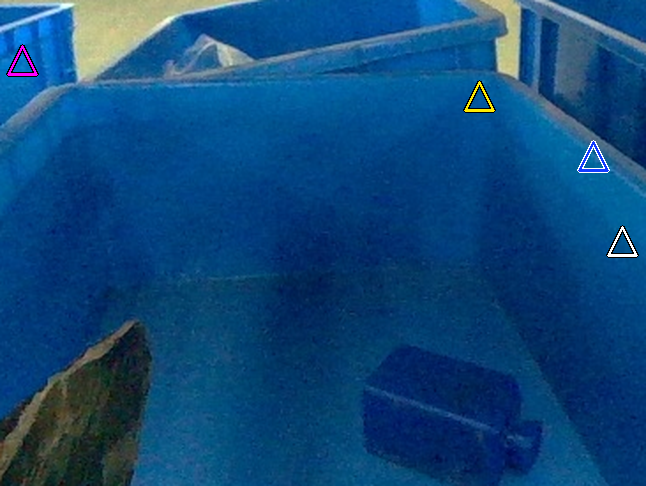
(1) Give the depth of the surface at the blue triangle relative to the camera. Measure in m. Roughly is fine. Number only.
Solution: 0.35
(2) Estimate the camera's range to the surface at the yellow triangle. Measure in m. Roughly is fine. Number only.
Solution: 0.51
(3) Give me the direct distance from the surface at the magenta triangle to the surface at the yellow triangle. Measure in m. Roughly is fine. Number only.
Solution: 0.55
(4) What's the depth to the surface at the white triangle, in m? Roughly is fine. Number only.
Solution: 0.32
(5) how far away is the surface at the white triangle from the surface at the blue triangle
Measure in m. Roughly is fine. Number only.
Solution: 0.05
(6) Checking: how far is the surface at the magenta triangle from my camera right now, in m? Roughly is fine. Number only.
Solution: 0.81
